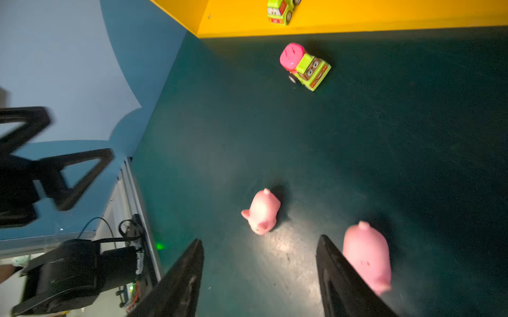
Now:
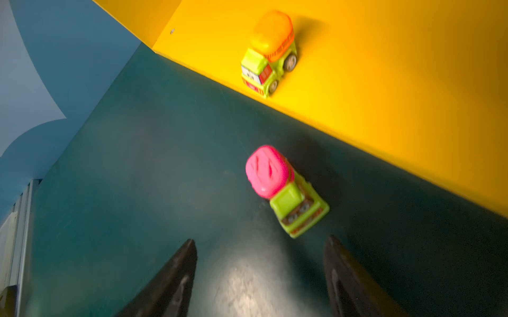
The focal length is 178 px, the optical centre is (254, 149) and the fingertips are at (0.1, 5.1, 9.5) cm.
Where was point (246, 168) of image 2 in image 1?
[280, 59]
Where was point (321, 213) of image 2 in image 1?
[326, 69]
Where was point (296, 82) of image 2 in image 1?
[304, 9]
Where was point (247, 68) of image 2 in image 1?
[271, 7]
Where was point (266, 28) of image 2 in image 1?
out of view
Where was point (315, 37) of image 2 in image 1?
out of view
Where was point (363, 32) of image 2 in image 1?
out of view
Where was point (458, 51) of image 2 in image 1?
out of view
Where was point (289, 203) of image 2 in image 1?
[306, 63]
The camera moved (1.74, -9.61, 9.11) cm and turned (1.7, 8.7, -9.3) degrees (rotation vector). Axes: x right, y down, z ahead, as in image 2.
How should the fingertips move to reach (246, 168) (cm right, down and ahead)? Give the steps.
Same point in image 1: (280, 59)
Lens distortion: small, but non-square pixels can throw off triangulation
Depth by eye ~ 10.7 cm
Right of the camera = (x - centre x) * depth / focal length = (246 - 254) * 10.7 / 178 = -0.5 cm
Down from the camera = (y - centre y) * depth / focal length = (168 - 149) * 10.7 / 178 = 1.1 cm
Offset = (right, down, depth) - fingertips = (-0.5, 1.1, 10.7) - (0.1, 5.1, 9.5) = (-0.6, -4.0, 1.2) cm
If I closed now, would that point be between the fingertips? no
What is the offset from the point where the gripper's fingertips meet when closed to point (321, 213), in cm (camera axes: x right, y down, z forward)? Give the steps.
Same point in image 1: (326, 69)
Lens distortion: small, but non-square pixels can throw off triangulation
Depth by eye ~ 11.1 cm
Right of the camera ~ 4.2 cm
Down from the camera ~ 3.7 cm
Offset = (right, down, depth) - fingertips = (4.2, 3.7, 11.1) - (0.1, 5.1, 9.5) = (4.1, -1.4, 1.6) cm
If I closed now, would that point be between the fingertips? no
